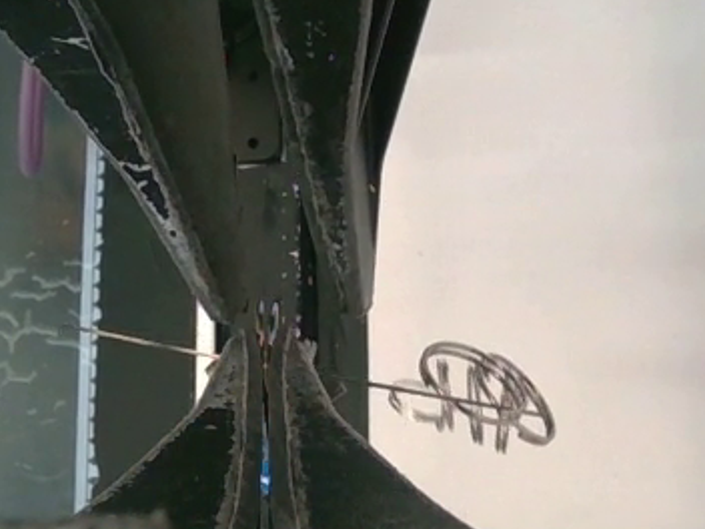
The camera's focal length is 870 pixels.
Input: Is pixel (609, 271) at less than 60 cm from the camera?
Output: Yes
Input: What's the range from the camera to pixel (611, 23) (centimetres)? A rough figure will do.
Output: Approximately 48 cm.
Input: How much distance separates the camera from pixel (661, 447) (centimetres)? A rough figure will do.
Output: Pixel (661, 447) sits about 44 cm away.
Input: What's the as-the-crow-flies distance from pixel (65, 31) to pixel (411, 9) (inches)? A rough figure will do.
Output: The distance is about 3 in.
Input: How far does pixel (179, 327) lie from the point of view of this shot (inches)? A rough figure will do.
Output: About 19 in.
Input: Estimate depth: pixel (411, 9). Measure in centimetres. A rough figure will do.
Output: 16 cm or so.
